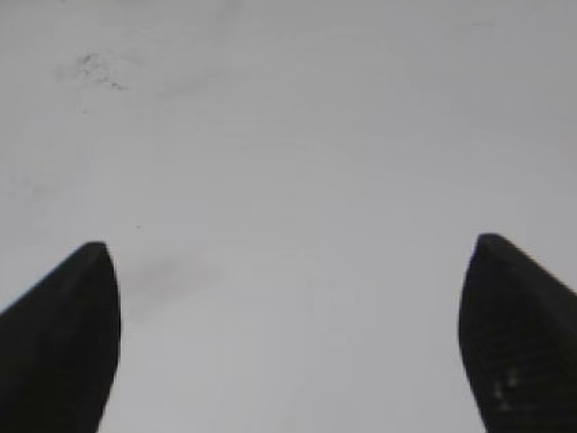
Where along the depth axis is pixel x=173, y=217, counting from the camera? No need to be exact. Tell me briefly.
Close to 403 millimetres.

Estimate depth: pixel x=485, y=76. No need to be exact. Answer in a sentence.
It's roughly 436 millimetres from the lens.

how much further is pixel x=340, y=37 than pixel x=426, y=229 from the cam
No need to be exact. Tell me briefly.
Something like 90 millimetres.

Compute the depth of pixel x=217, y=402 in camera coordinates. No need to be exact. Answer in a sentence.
Its depth is about 343 millimetres.

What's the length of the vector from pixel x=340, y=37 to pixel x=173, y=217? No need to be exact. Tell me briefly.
Best guess: 179 millimetres.

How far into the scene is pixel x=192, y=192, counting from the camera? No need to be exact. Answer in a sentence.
It's 412 millimetres away.

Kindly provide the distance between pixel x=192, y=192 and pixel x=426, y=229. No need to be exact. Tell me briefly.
Close to 142 millimetres.

